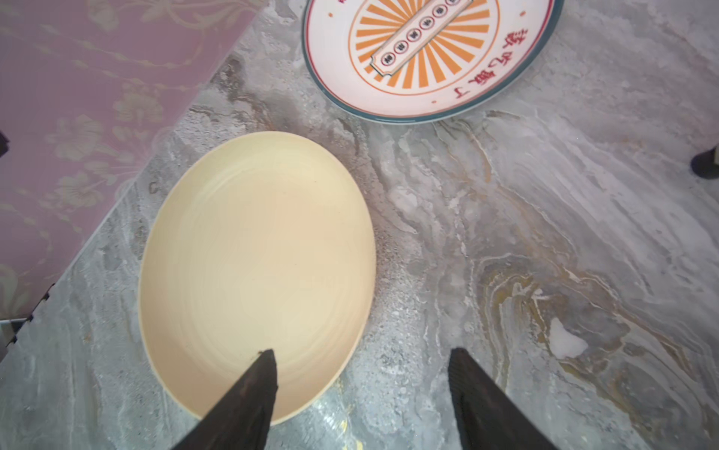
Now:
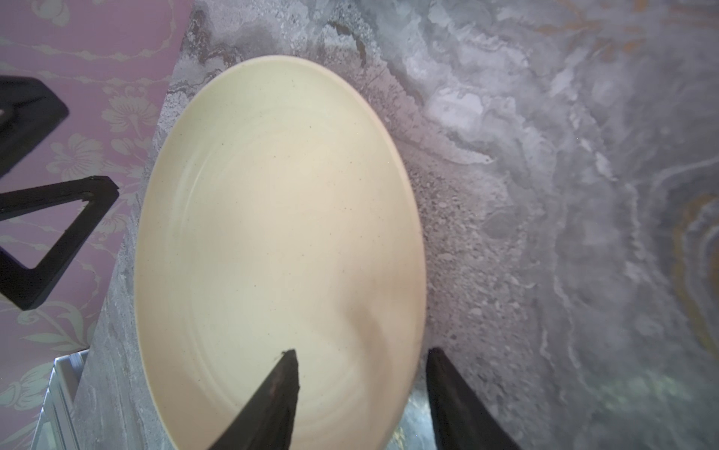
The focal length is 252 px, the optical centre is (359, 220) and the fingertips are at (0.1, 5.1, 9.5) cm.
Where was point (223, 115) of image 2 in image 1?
[252, 155]
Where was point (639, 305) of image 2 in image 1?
[467, 317]
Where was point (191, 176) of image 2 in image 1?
[211, 188]
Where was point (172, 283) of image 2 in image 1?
[173, 267]
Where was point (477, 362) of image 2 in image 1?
[392, 341]
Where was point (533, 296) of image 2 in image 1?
[424, 308]
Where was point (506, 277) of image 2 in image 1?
[413, 296]
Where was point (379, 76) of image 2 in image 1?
[365, 165]
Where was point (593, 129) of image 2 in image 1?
[462, 230]
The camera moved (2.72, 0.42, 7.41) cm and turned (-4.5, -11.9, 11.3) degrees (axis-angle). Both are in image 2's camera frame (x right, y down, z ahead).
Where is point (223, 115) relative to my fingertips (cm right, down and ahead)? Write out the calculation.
Same point in image 1: (252, 155)
Lens distortion: small
With the camera's turn undone = (252, 155) rotated by (4.5, 11.9, -11.3) degrees = (296, 155)
Shift in x = 296 − 223 = 73 px
Pixels from centre = 296 − 359 = -63 px
Depth = (focal length × move right − pixels from centre × move ahead) / shift = (252 × 2.72 − (-63) × 7.41) / 73 = (685.44 − (-466.83)) / 73 = 1152.27 / 73 = 15.8 cm
Right of the camera ≈ -8.6 cm
Down from the camera ≈ -6.1 cm
Offset = (right, down, depth) − fingertips = (-8.6, -6.1, 15.8) − (0.1, 5.1, 9.5) = (-8.7, -11.2, 6.3) cm
If I closed now, would that point be between the fingertips? no
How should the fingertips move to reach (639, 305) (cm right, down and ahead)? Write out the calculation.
Same point in image 1: (467, 317)
Lens distortion: small
With the camera's turn undone = (467, 317) rotated by (4.5, 11.9, -11.3) degrees = (550, 275)
Shift in x = 550 − 639 = -89 px
Pixels from centre = 550 − 359 = 191 px
Depth = (focal length × move right − pixels from centre × move ahead) / shift = (252 × 2.72 − 191 × 7.41) / (-89) = (685.44 − 1415.31) / (-89) = -729.87 / (-89) = 8.2 cm
Right of the camera ≈ 9.1 cm
Down from the camera ≈ 2.6 cm
Offset = (right, down, depth) − fingertips = (9.1, 2.6, 8.2) − (0.1, 5.1, 9.5) = (9.0, -2.5, -1.3) cm
If I closed now, would that point be between the fingertips? no
